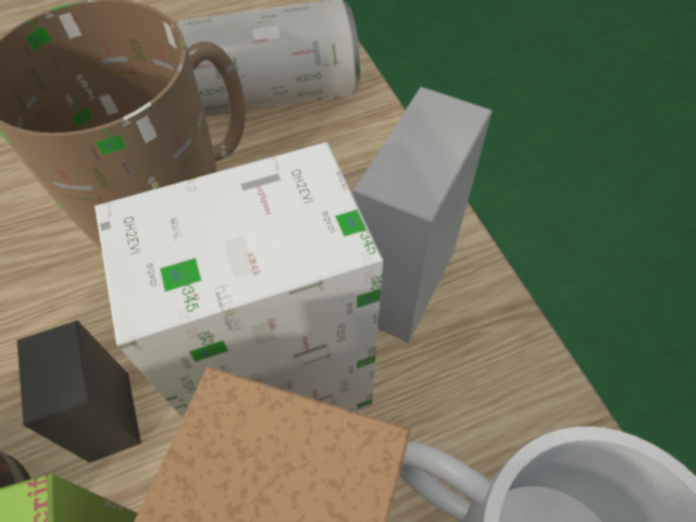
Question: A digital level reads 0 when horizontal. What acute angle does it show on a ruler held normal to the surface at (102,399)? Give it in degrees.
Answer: 0°

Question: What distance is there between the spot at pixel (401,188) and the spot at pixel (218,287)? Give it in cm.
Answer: 9.3 cm

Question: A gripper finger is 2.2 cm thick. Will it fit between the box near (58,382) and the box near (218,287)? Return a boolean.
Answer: true

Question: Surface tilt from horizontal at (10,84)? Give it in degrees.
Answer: 89°

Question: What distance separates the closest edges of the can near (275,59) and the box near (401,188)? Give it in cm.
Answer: 11.2 cm

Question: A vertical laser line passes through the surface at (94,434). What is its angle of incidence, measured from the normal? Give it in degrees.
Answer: 90°

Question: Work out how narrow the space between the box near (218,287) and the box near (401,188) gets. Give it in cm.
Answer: 0.9 cm

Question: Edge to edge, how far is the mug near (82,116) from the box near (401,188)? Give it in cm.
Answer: 10.0 cm

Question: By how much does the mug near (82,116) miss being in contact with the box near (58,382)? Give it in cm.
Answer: 6.1 cm

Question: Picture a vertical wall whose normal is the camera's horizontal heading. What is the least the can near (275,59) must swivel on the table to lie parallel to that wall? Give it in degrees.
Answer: 11°

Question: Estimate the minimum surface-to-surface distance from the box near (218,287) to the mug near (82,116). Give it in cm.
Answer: 6.5 cm

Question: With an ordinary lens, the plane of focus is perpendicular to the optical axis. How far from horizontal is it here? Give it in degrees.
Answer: 32°

